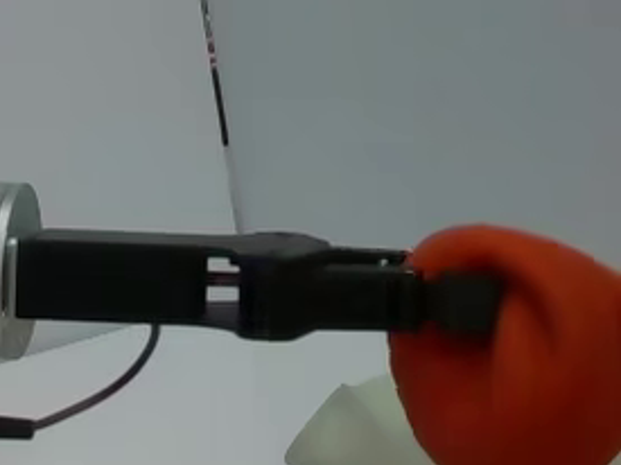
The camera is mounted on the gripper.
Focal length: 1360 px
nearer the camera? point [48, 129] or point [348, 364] point [348, 364]
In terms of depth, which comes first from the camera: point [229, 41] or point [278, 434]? point [278, 434]
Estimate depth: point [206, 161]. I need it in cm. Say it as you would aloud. ninety-four centimetres
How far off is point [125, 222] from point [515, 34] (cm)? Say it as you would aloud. thirty-four centimetres
